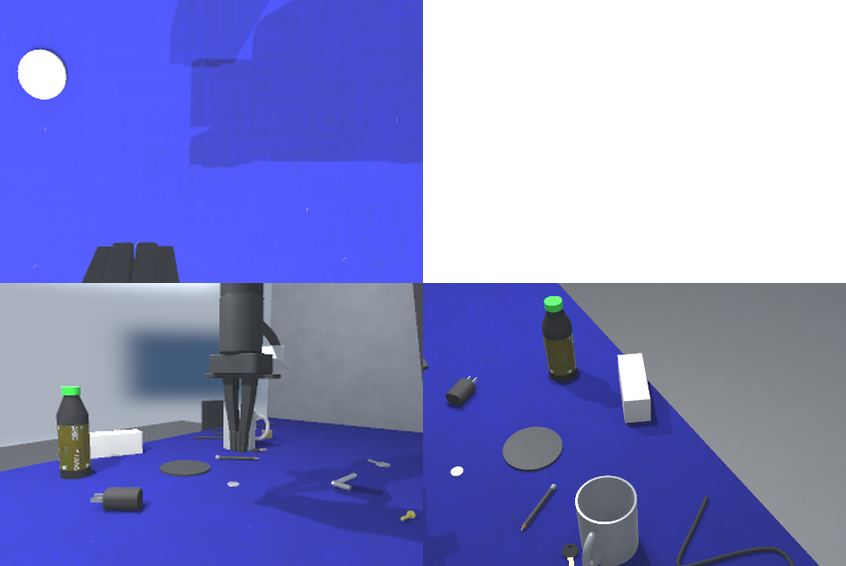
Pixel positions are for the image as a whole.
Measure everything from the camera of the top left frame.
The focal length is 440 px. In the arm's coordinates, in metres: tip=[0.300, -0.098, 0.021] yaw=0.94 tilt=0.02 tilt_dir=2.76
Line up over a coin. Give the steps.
Coin: at (41, 74)
Going straight down, the gripper lands at: (147, 181)
Gap right in the picture ≈ -0.043 m
Gap up in the picture ≈ 0.048 m
Picture right, in the arm's axes = (cos(yaw), sin(yaw)) = (cos(0.94), sin(0.94)) = (0.590, 0.808)
Picture up, in the arm's axes = (-sin(yaw), cos(yaw)) = (-0.808, 0.590)
Move = gap right · picture right + gap up · picture up = -0.043 · (0.590, 0.808) + 0.048 · (-0.808, 0.590) = (-0.064, -0.006) m
Goal = tip + move = (0.300, -0.098) + (-0.064, -0.006) = (0.236, -0.104) m
Length of the move = √((-0.064)² + (-0.006)²) = 0.064 m
Lined up before moving (within 0.02 m)? 0.064 ≥ 0.02, so no
